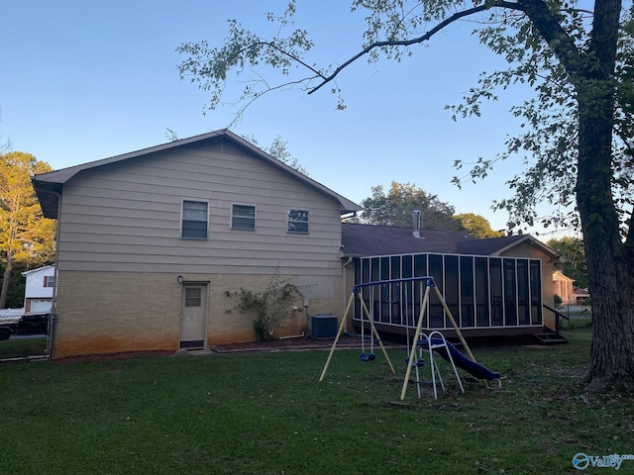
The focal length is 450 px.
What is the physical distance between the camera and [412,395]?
705 cm

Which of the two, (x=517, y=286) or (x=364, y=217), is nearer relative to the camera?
(x=517, y=286)

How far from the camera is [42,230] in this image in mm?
32281

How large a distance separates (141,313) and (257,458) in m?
9.12

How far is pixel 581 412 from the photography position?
5.94m

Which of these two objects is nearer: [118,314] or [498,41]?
[498,41]

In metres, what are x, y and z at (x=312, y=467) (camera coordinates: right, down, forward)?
(-0.04, 2.13, 4.19)

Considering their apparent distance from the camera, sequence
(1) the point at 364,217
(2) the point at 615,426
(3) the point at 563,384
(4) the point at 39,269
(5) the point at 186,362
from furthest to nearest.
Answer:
(1) the point at 364,217 → (4) the point at 39,269 → (5) the point at 186,362 → (3) the point at 563,384 → (2) the point at 615,426

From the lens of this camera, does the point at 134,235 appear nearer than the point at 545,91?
No

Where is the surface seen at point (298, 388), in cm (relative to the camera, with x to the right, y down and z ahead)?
(-31, 254, 762)

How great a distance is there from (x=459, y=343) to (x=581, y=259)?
6466mm

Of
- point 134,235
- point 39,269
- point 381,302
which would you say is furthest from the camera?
point 39,269

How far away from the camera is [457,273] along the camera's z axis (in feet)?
45.0

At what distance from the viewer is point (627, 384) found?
679 centimetres

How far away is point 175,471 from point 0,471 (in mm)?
1614

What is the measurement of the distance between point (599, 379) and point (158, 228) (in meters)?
10.9

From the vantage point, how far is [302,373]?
9.02m

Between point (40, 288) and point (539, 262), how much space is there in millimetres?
31349

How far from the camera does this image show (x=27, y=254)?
3194 centimetres

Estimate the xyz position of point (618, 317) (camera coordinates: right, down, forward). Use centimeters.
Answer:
(471, 125, 707)

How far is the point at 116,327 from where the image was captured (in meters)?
12.1

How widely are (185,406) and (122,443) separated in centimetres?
163

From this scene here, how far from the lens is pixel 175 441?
4.93 meters
